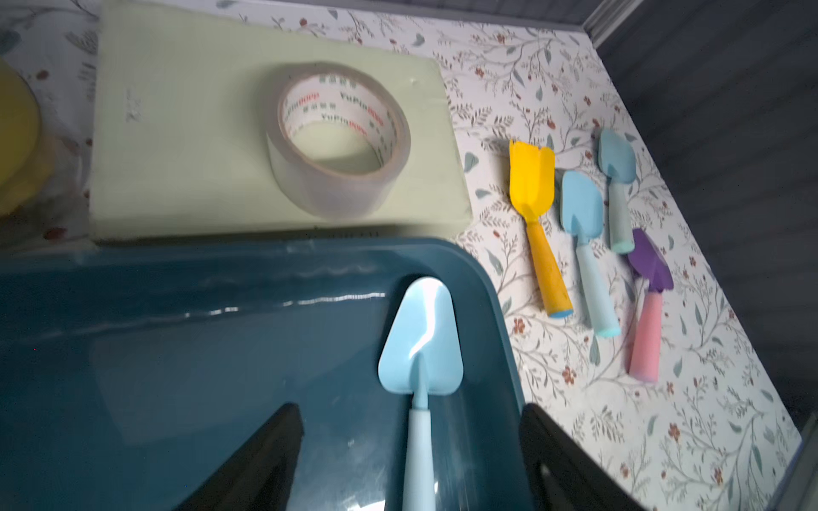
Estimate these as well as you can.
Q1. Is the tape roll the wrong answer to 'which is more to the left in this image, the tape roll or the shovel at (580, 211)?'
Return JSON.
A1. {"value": "no"}

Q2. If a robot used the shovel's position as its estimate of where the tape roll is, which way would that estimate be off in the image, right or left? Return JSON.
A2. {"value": "right"}

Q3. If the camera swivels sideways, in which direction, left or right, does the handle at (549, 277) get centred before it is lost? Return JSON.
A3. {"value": "right"}

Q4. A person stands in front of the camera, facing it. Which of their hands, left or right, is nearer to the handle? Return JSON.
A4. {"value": "left"}

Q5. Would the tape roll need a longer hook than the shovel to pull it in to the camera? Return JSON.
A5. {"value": "no"}

